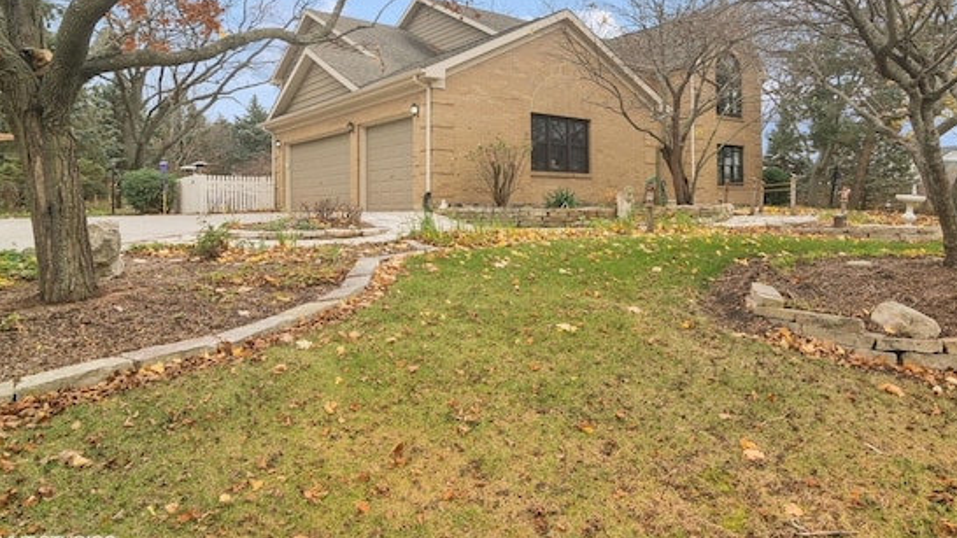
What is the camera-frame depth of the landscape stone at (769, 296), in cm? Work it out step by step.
Edges: (748, 295), (785, 301)
Actual size parallel to the image plane: about 29.0 cm
Size in the image = sqrt((785 - 748)^2 + (301 - 295)^2) = 37 px
Focal length: about 650 px
Depth = focal length * actual size / size in the image = 650 * 29.0 / 37 = 509.5 cm
